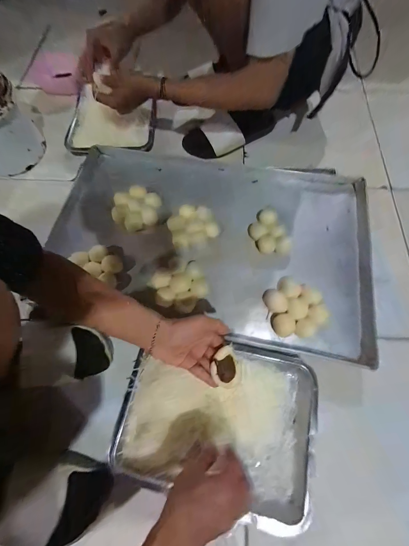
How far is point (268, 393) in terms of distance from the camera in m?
0.427

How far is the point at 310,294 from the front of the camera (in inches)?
18.37

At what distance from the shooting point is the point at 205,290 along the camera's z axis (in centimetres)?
48.7

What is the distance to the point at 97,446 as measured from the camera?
1.426 ft

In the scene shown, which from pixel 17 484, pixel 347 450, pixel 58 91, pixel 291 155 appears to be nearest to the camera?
pixel 17 484

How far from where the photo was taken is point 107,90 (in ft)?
1.774

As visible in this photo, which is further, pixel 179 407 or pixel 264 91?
pixel 264 91

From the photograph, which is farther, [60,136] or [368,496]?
[60,136]

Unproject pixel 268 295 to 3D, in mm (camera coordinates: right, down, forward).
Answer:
(135, 48, 481)

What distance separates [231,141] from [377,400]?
2.374ft

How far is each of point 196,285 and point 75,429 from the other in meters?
0.358

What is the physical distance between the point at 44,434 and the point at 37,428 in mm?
17

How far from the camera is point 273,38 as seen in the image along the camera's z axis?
19.72 inches

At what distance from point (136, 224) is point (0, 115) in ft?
1.352

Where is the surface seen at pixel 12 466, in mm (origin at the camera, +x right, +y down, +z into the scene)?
(-319, 321, 377)

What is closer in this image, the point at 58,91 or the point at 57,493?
the point at 57,493

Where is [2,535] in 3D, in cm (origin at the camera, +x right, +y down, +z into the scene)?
(-29.3, 38.0, 32.8)

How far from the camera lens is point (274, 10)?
1.457 ft

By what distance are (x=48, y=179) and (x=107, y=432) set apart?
684 mm

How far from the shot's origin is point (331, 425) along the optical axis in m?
0.431

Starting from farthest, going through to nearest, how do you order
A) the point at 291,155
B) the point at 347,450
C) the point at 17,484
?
the point at 291,155 → the point at 347,450 → the point at 17,484

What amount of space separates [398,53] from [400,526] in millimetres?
1750

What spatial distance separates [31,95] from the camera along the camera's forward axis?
30.95 inches
